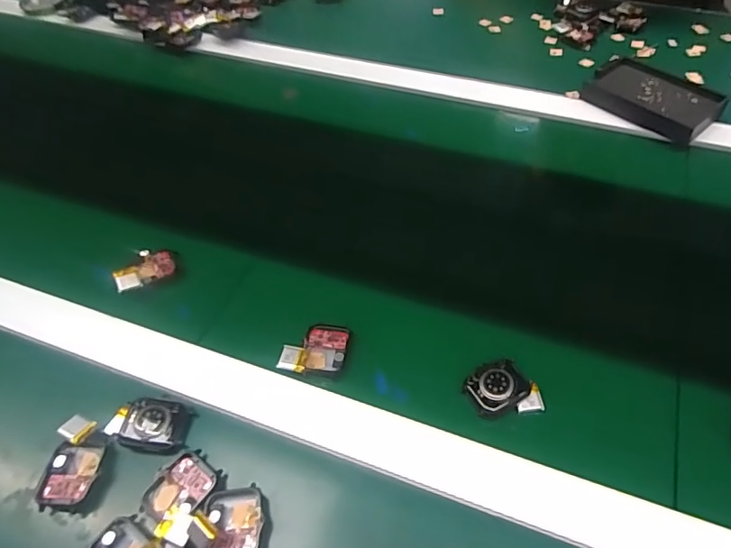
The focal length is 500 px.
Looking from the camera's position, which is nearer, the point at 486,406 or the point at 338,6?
the point at 486,406

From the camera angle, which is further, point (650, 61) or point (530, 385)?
point (650, 61)

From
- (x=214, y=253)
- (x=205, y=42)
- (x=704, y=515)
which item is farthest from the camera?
(x=205, y=42)

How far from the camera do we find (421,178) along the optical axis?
2.289ft

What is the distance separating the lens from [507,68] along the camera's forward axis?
2.208 ft

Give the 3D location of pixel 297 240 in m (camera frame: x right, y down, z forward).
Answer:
(-0.082, -0.042, 0.631)

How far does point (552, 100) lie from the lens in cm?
60.1

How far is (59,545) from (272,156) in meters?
0.409

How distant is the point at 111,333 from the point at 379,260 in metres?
0.349

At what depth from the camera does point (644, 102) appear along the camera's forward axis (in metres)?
0.561

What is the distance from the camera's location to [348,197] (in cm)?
66.0

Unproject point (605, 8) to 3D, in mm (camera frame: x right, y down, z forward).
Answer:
(357, -395, 726)

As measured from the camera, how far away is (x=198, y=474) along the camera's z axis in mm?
347

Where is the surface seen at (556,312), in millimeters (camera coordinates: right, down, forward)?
(402, 81, 1033)

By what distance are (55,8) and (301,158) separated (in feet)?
1.642

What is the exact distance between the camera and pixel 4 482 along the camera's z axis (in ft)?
1.203

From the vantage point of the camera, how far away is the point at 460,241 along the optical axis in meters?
0.724

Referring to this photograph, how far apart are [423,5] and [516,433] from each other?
664 mm

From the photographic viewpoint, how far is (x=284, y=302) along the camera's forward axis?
46.4 cm

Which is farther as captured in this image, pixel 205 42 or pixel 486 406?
pixel 205 42

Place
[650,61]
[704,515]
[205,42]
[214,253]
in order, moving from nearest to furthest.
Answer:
[704,515], [214,253], [650,61], [205,42]

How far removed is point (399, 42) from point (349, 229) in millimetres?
296

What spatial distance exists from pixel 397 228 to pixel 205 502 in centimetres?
44.7
